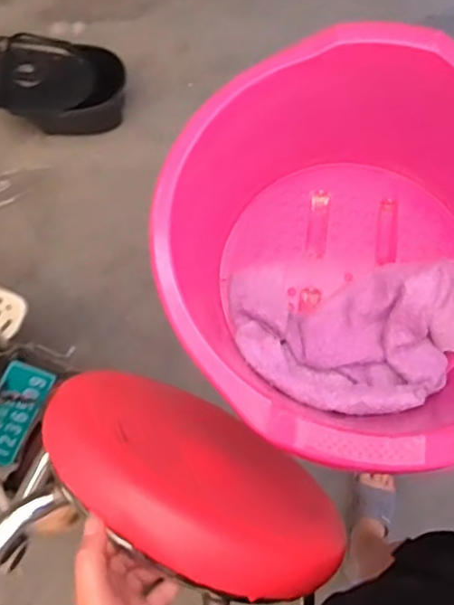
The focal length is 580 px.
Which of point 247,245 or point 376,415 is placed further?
point 247,245

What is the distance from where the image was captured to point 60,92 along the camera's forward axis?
5.621ft

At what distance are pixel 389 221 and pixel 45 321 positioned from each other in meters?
1.187

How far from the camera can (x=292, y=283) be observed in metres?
0.685

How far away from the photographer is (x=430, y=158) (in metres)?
0.668

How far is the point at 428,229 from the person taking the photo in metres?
0.698

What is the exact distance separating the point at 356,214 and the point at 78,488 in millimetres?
440

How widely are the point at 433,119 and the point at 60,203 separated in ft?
4.654

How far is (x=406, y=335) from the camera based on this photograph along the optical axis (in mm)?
626

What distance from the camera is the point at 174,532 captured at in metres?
0.481

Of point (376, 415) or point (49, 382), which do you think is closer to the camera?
point (376, 415)

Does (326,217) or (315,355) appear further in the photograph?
(326,217)

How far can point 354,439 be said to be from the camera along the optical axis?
46.0 centimetres

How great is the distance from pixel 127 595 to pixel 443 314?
0.408 metres

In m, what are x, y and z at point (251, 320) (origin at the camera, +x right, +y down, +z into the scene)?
(0.028, 0.020, 0.661)

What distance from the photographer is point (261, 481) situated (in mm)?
558

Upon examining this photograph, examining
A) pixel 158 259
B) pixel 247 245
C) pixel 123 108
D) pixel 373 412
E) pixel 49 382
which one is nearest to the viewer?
pixel 158 259

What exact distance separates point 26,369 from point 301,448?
31.68 inches

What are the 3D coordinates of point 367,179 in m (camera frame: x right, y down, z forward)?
(0.175, -0.153, 0.715)

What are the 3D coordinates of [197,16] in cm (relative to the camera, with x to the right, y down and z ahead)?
(-10.1, -98.0, 194.5)

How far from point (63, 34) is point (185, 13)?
429mm

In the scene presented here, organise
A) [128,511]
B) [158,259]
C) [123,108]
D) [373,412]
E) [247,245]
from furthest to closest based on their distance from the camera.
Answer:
[123,108]
[247,245]
[373,412]
[158,259]
[128,511]

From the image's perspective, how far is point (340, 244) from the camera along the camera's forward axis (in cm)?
70.0
